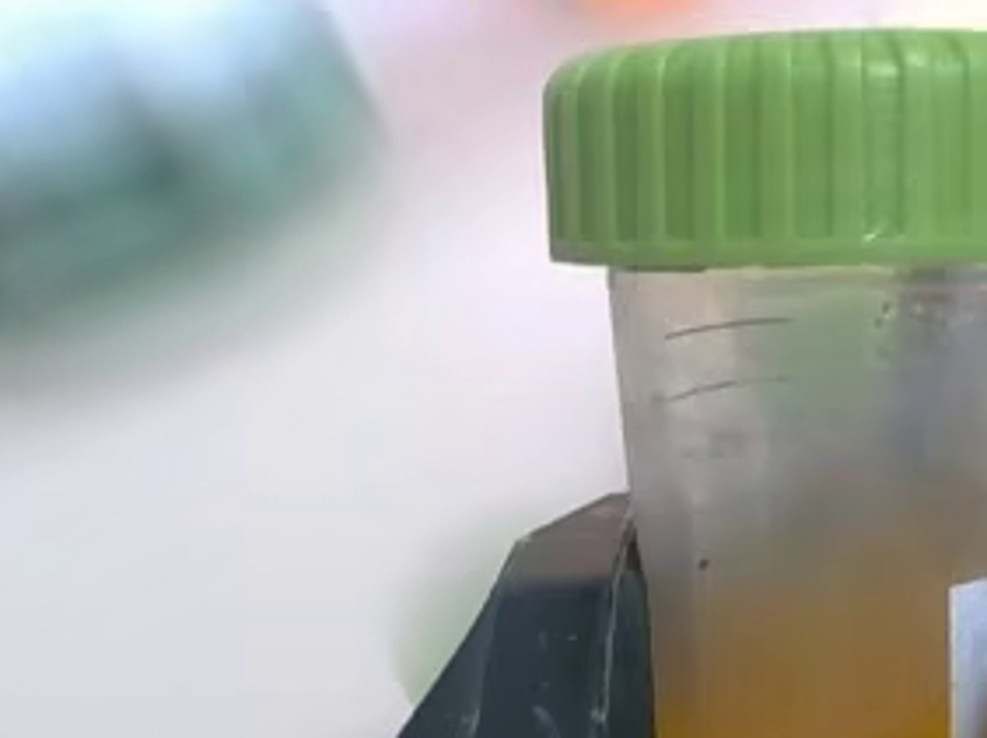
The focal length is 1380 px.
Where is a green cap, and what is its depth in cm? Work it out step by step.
Location: (799, 148)
Edge pixels: (825, 33), (828, 264)
Apparent size = sqrt((828 - 825)^2 + (264 - 33)^2) = 231 px
Real size ≈ 1.2 cm
Distance = focal length * real size / apparent size = 1380 * 1.2 / 231 = 7.2 cm
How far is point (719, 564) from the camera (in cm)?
8.1
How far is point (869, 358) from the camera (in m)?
0.076
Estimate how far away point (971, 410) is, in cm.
7.9
